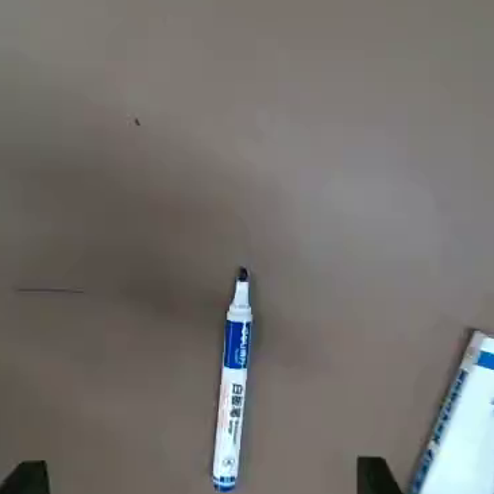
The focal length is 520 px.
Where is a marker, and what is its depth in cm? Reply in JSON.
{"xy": [234, 385], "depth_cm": 30.9}
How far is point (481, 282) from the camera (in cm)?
30.5
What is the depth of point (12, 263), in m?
0.313
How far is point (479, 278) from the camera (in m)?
0.305
